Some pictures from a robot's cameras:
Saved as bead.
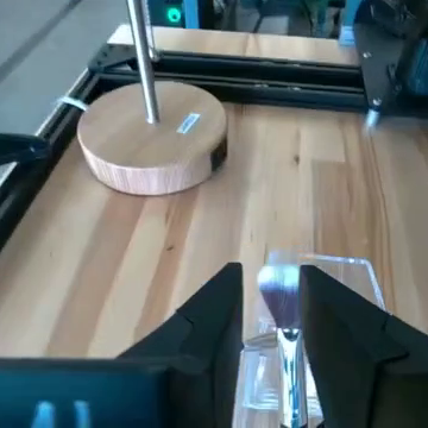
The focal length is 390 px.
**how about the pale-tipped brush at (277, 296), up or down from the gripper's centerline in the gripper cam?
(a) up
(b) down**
b

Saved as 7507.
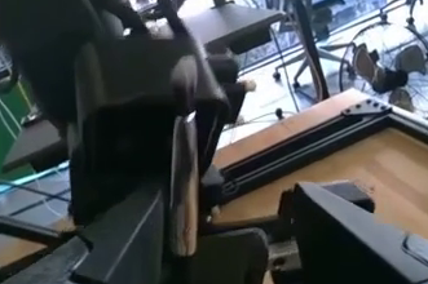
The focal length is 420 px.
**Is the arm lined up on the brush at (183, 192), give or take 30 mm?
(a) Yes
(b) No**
a

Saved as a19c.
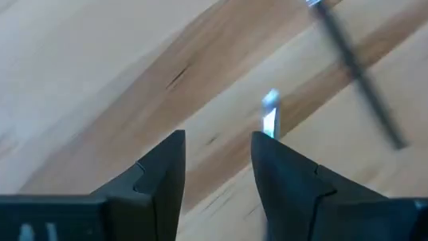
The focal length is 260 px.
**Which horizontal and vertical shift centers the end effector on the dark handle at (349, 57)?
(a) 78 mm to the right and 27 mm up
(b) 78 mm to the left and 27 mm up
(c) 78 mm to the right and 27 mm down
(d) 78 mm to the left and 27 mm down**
a

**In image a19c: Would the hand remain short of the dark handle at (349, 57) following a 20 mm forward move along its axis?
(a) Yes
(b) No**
a

